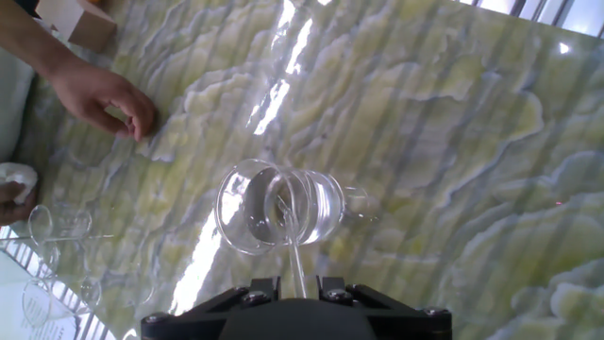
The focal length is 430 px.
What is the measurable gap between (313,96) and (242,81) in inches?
4.55

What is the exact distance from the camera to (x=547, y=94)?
40.6 centimetres

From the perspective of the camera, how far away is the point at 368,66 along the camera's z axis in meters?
0.496

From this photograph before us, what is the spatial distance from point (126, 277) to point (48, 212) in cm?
22.2

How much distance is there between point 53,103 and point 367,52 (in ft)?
1.997

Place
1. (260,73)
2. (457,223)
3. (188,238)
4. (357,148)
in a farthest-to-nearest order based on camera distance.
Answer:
(188,238) → (260,73) → (357,148) → (457,223)

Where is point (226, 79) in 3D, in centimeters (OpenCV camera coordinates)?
(-10.9, -12.0, 59.6)

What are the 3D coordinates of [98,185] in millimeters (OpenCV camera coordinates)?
(-341, 32, 709)

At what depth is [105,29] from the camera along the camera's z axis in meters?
0.713

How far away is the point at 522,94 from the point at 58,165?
0.741 meters

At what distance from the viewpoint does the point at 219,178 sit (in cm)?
58.8

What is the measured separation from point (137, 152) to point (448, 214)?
0.476 metres

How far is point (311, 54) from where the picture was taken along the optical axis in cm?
53.4

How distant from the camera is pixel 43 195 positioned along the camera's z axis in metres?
0.780

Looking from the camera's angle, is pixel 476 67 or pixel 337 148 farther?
pixel 337 148

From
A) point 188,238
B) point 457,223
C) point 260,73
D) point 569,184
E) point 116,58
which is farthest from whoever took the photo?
point 116,58

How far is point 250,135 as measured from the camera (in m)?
0.569

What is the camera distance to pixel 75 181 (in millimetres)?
739

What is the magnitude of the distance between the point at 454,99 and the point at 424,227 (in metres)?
0.137

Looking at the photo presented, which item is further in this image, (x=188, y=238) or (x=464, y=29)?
(x=188, y=238)

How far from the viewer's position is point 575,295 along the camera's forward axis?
0.383 m

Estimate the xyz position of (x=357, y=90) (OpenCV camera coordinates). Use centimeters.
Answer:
(6.2, -8.9, 50.0)

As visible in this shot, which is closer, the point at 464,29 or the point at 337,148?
the point at 464,29
